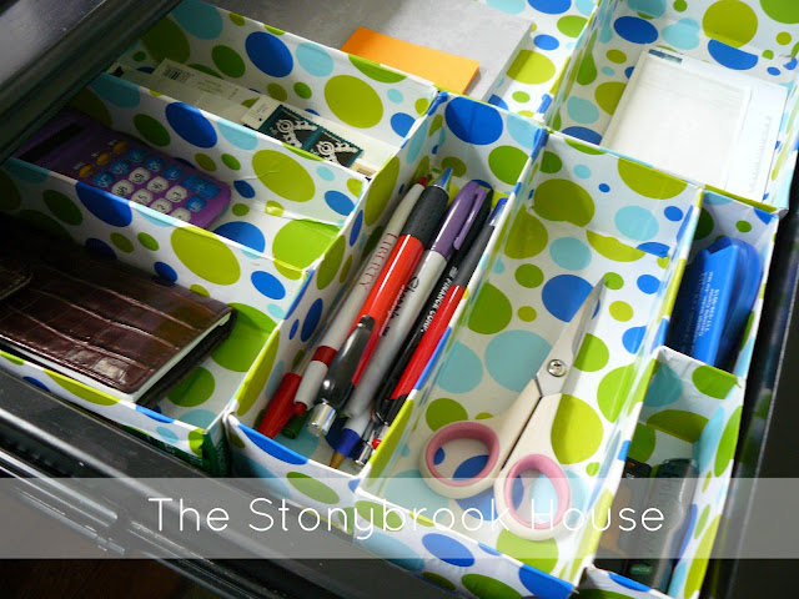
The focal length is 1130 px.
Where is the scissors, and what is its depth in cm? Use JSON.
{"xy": [518, 437], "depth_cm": 52.5}
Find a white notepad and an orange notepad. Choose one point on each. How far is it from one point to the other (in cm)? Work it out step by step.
White notepad: at (699, 122), depth ≈ 66.7 cm
Orange notepad: at (413, 59), depth ≈ 65.8 cm
Gap in the image plane ≈ 17.2 cm
Depth gap = 66.7 - 65.8 = 0.9 cm
Distance = √(gap in the image plane² + depth gap²) = √(17.2² + 0.9²) = 17.2 cm
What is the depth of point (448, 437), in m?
0.53
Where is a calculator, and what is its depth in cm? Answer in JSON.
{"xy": [125, 169], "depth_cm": 58.7}
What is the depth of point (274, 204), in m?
0.60
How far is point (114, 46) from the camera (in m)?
0.51
